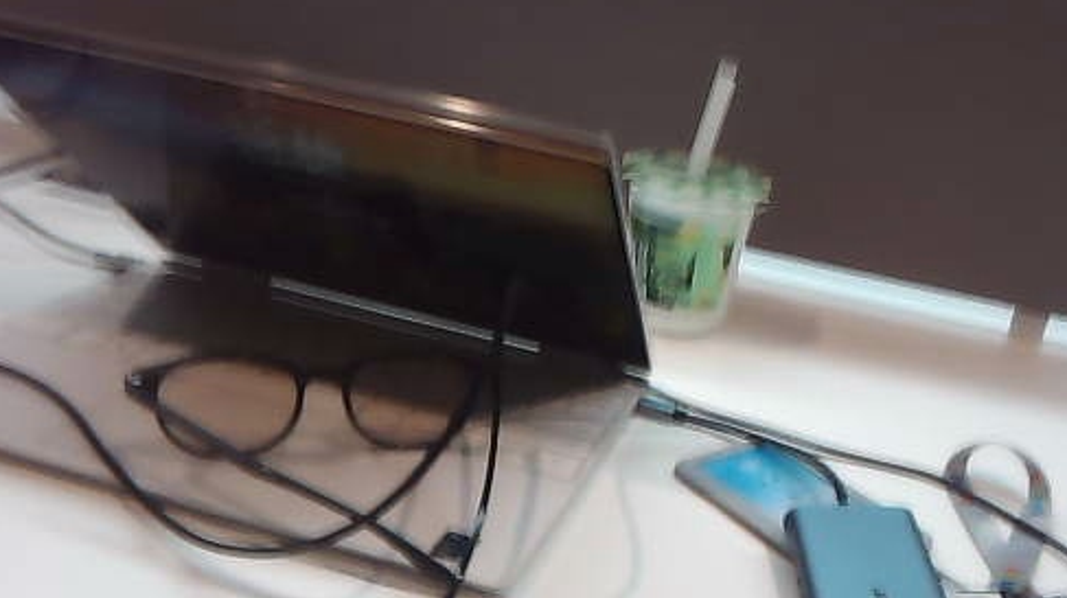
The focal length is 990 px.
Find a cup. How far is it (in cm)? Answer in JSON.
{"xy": [689, 217], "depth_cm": 57.4}
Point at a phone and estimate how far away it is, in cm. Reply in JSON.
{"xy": [756, 483], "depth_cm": 46.9}
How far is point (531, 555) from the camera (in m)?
0.393
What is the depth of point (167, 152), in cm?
46.4
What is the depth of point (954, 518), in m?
0.477
